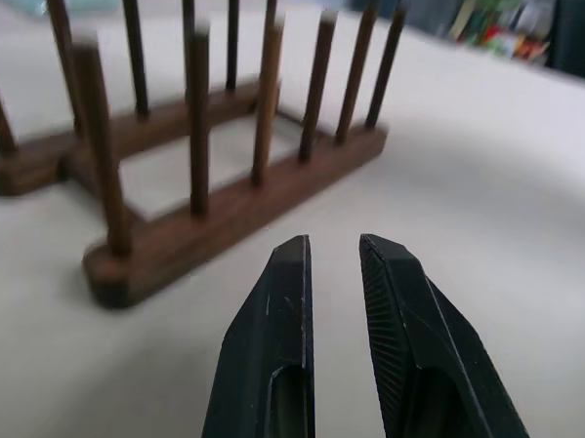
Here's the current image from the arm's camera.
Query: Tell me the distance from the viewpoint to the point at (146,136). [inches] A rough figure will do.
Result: 9in
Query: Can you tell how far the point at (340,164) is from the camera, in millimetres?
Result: 237mm
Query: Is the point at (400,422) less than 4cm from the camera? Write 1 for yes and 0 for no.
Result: 0
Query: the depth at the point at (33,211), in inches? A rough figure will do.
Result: 7in
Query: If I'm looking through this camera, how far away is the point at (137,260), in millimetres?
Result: 151mm
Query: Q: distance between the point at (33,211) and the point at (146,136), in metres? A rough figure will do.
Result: 0.08m
